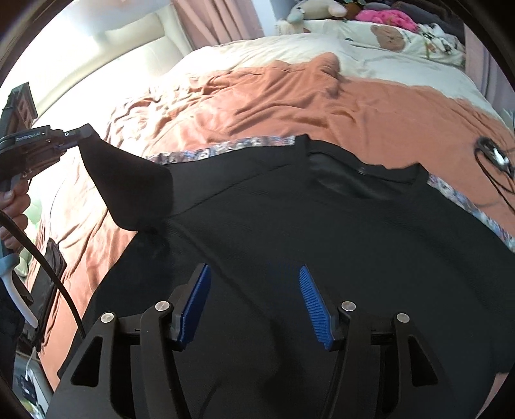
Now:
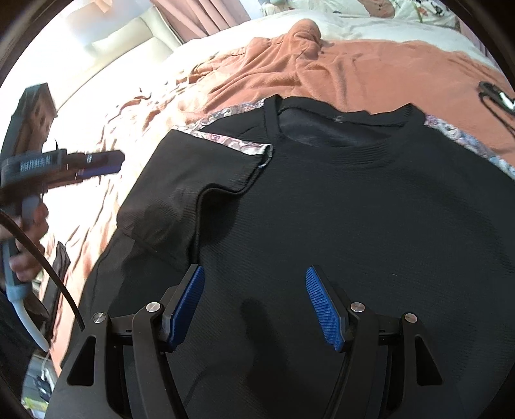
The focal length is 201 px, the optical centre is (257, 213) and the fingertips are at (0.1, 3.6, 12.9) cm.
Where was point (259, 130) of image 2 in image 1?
[290, 169]
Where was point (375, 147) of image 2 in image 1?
[389, 201]
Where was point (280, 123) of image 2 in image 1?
[310, 166]
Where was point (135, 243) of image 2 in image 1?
[147, 252]
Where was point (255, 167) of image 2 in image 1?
[280, 200]
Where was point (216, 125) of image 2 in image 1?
[245, 153]
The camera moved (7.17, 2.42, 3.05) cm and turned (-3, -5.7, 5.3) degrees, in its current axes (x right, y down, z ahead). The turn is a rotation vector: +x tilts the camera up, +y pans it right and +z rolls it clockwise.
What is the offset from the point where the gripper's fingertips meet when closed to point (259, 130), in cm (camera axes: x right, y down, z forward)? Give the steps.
Same point in image 1: (290, 169)
Lens distortion: small
Without the rotation = (290, 169) rotated by (3, 5.7, -5.3) degrees = (307, 153)
Shift in x = 307 − 259 = 48 px
Pixels from centre = 307 − 257 = 50 px
Depth = (focal length × move right − pixels from centre × move ahead) ÷ shift = (201 × 7.17 − 50 × 3.05) ÷ 48 = (1441.17 − 152.5) ÷ 48 = 1288.67 ÷ 48 = 26.8 cm
Right of the camera ≈ 0.3 cm
Down from the camera ≈ -11.8 cm
Offset = (right, down, depth) − fingertips = (0.3, -11.8, 26.8) − (0.1, 3.6, 12.9) = (0.2, -15.4, 13.9) cm
Between the fingers? no
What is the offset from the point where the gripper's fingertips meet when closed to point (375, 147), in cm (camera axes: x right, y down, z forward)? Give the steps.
Same point in image 1: (389, 201)
Lens distortion: too large to triangulate
Depth by eye ≈ 18.1 cm
Right of the camera ≈ 12.7 cm
Down from the camera ≈ -7.1 cm
Offset = (right, down, depth) − fingertips = (12.7, -7.1, 18.1) − (0.1, 3.6, 12.9) = (12.6, -10.7, 5.2) cm
Between the fingers? no
